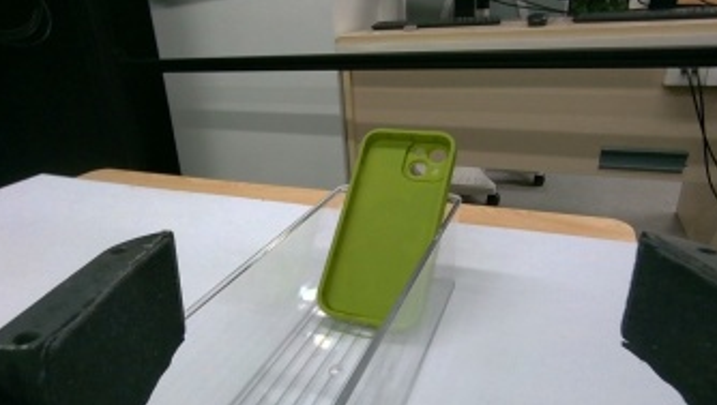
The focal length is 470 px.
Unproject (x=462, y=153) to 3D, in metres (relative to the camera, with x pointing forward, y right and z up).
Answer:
(1.512, 0.337, 0.159)

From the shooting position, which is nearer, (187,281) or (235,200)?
(187,281)

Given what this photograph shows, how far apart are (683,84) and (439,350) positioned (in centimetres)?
124.2

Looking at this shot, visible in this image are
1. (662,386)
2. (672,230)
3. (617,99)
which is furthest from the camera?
(672,230)

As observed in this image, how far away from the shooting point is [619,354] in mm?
280

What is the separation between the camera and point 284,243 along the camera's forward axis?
30.1cm

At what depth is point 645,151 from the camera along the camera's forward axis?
4.250 ft

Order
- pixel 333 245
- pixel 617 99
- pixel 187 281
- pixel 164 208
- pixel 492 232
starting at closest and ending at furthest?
1. pixel 333 245
2. pixel 187 281
3. pixel 492 232
4. pixel 164 208
5. pixel 617 99

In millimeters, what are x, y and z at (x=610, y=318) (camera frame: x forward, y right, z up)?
(312, 171, -79)

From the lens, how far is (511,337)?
0.30 metres

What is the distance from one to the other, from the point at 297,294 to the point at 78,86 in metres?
1.53

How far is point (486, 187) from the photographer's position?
1.94 meters

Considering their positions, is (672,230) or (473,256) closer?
(473,256)

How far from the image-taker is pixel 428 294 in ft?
0.90

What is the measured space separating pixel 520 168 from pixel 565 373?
1.27 metres

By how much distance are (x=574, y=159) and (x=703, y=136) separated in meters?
0.32

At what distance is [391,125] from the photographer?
5.145 ft

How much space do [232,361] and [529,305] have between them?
20.6 centimetres

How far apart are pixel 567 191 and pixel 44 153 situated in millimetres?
2044

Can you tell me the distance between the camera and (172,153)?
1.70 meters

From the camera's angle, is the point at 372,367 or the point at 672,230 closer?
the point at 372,367

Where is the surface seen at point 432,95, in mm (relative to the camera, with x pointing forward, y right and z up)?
(1467, 232, 334)

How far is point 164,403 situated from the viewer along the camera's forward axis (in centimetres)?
21.6
